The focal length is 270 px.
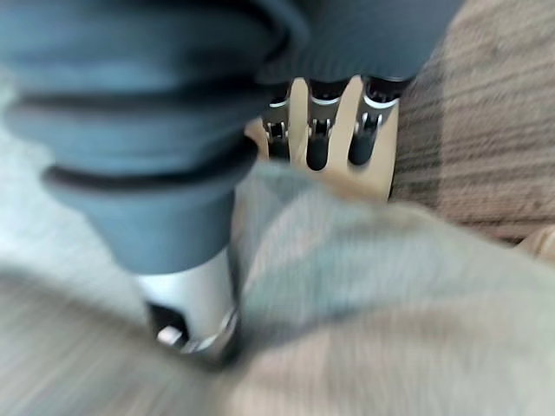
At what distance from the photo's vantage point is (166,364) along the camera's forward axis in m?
0.08

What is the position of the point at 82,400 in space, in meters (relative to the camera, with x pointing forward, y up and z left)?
(0.054, -0.035, 0.036)

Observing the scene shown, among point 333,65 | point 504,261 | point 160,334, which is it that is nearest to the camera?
point 333,65

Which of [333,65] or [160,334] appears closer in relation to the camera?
[333,65]

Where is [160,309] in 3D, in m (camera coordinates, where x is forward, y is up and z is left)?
(0.076, -0.024, 0.029)

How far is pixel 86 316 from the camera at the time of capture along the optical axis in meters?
0.07

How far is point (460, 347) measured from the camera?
70mm

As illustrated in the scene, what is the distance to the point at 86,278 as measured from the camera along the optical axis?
0.07 metres

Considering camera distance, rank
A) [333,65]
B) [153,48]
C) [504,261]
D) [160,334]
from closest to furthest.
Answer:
[153,48] < [333,65] < [160,334] < [504,261]

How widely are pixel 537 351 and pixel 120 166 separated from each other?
11.9 cm

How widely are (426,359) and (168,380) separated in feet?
0.22

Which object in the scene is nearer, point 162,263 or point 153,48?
point 153,48

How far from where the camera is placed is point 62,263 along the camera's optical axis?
6.5 centimetres

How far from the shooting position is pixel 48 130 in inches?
1.61

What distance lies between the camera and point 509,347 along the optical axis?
81mm

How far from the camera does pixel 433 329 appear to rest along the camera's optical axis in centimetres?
8.0

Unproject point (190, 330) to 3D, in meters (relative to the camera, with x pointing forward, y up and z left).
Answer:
(0.082, -0.032, 0.022)

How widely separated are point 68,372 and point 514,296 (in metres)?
0.13

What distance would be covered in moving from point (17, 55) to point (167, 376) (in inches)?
3.02

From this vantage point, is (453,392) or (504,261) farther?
(504,261)

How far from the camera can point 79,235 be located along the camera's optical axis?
73 mm

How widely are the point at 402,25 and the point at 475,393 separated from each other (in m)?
0.09

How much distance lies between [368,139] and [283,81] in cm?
11.3
